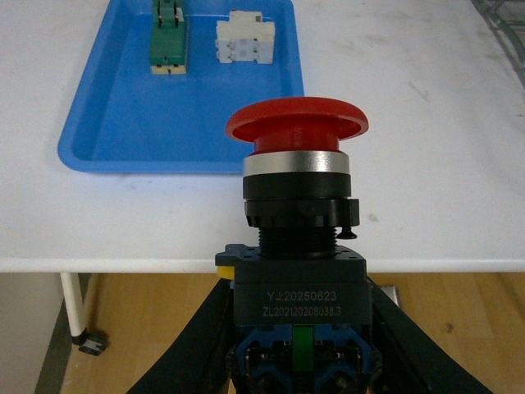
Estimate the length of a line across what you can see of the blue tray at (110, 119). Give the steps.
Actual size ~ 26.3 cm
Opposite edges: (79, 86), (302, 86)
Apparent size = 302 - 79 = 223 px
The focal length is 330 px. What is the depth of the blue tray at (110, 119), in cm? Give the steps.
Depth = focal length * actual size / apparent size = 330 * 26.3 / 223 = 38.9 cm
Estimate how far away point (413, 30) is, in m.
0.535
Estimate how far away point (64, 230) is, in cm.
32.4
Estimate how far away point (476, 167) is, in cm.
40.3
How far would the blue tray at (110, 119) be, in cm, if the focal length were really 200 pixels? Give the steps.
Depth = focal length * actual size / apparent size = 200 * 26.3 / 223 = 23.6 cm
